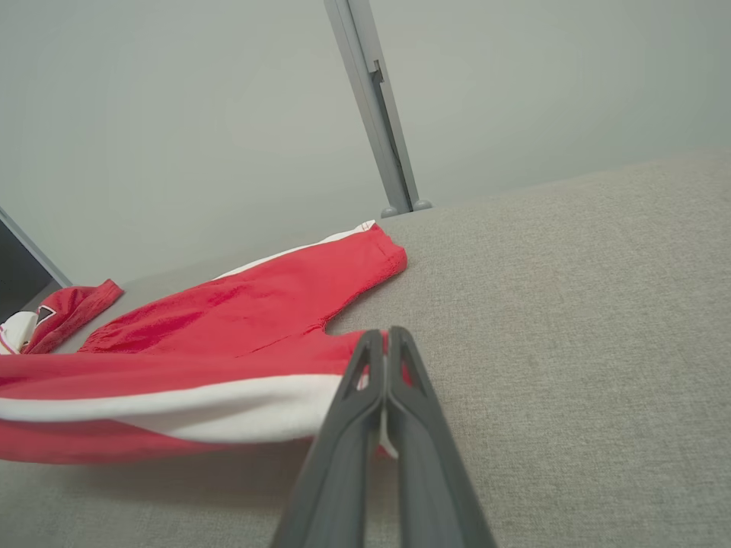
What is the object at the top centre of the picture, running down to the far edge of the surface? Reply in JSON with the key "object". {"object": "grey metal post"}
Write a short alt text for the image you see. Robot gripper at a red and white cloth
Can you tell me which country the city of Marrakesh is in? Morocco
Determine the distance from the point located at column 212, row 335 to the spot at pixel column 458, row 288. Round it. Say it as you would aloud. Twenty-two centimetres.
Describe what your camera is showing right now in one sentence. My gripper is holding or touching part of a red cloth item with white trim, which lies on a grey fabric-like surface in front of a pale grey panel wall.
